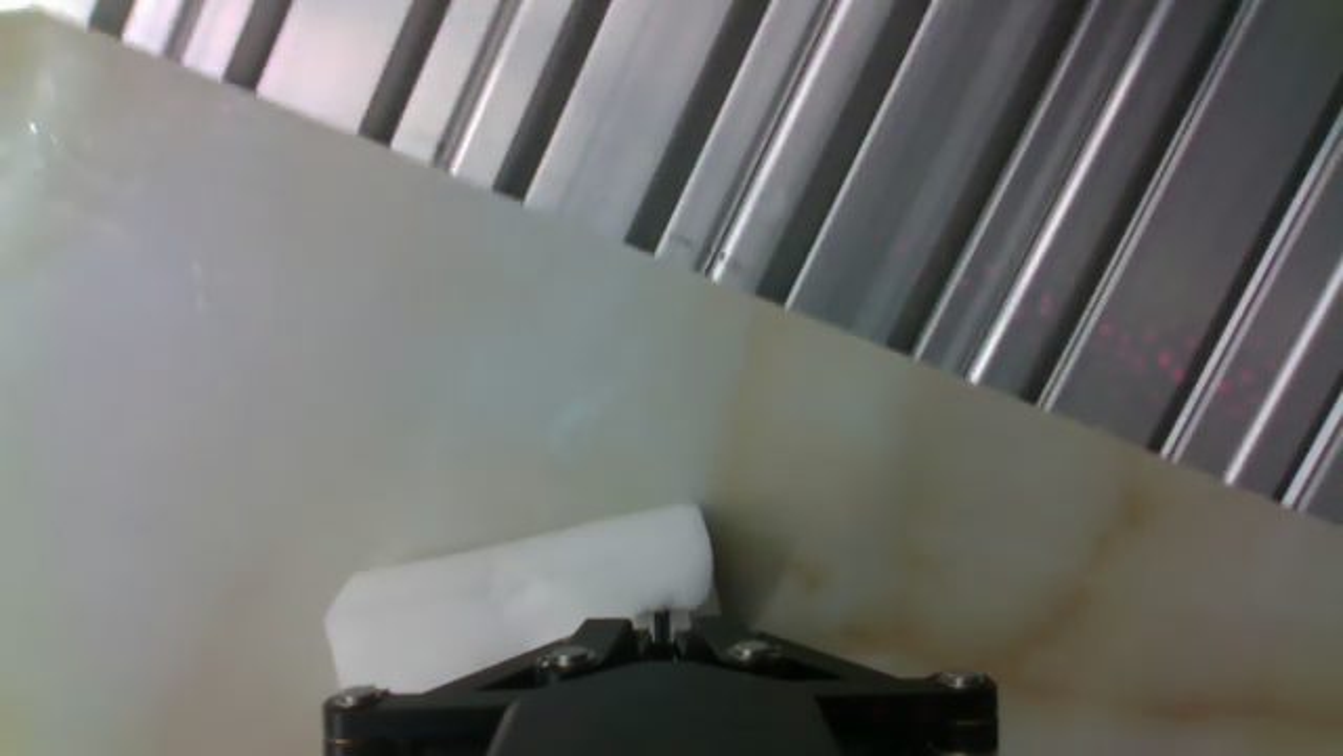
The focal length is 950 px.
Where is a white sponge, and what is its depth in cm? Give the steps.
Position in the image: (435, 618)
Opposite edges: (329, 645), (713, 562)
Size in pixels = √((713 - 329)² + (645 - 562)²) = 393 px
Real size ≈ 9.9 cm
Depth = focal length · real size / size in pixels = 950 · 9.9 / 393 = 23.9 cm
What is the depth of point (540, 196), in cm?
26.8
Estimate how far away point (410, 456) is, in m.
0.274
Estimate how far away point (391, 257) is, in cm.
26.8
